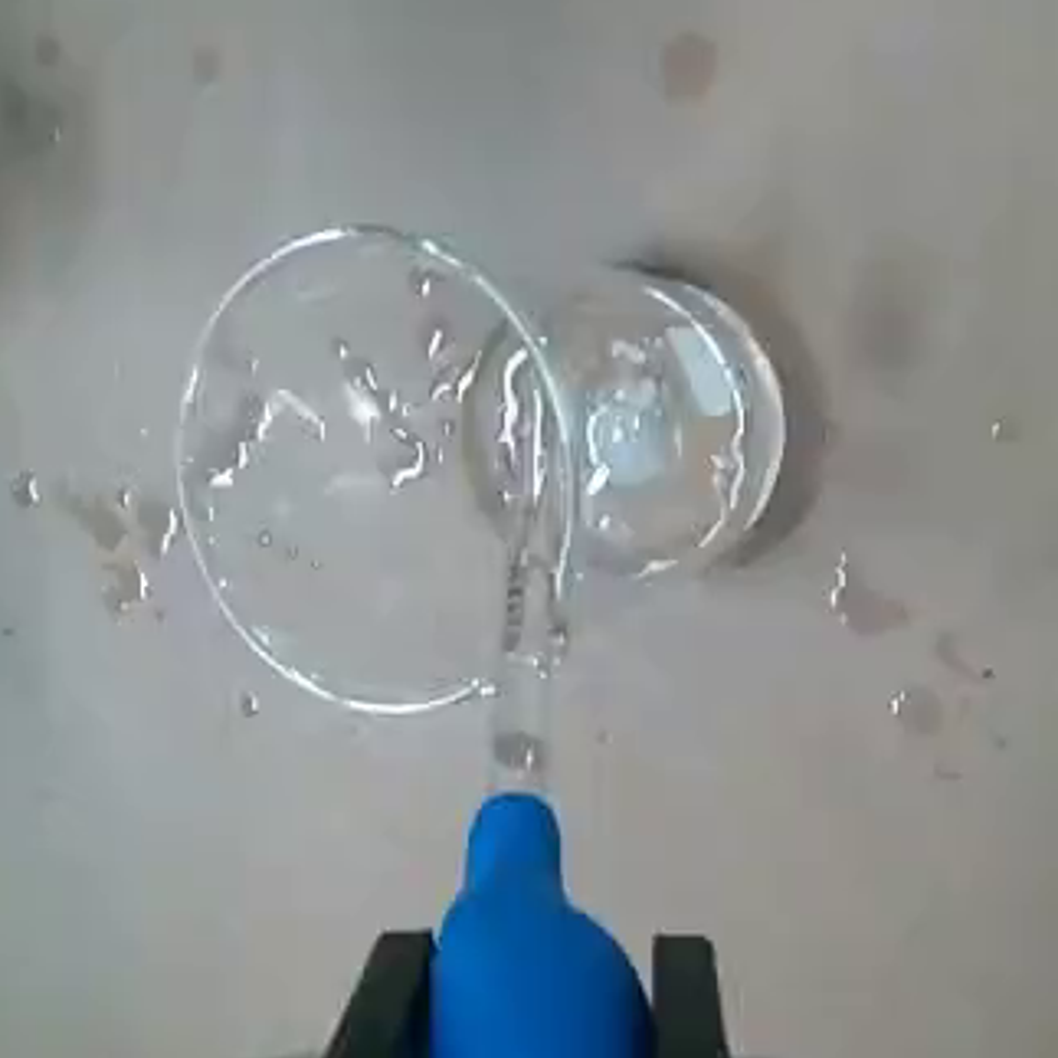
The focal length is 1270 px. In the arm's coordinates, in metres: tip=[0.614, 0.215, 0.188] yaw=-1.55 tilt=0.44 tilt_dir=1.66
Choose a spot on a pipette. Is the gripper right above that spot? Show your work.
Pipette: at (535, 1026)
Where the gripper would land: (899, 669)
Error right in the picture ≈ 0.009 m (measured parallel to the ground, though from here the point appears left of the landing spot)
Error up in the picture ≈ 0.008 m (measured parallel to the ground, though from here the point appears below the landing spot)
Picture right, in the arm's axes = (cos(yaw), sin(yaw)) = (cos(-1.55), sin(-1.55)) = (0.021, -1.000)
Picture up, in the arm's axes = (-sin(yaw), cos(yaw)) = (1.000, 0.021)
Move = error right × picture right + error up × picture up = 0.009 × (0.021, -1.000) + 0.008 × (1.000, 0.021) = (0.008, -0.009) m
Goal = tip + move = (0.614, 0.215) + (0.008, -0.009) = (0.622, 0.206) m
Distance to move = √(0.008² + (-0.009)²) = 0.012 m
Lined up (within 0.02 m)? 0.012 < 0.02, so yes
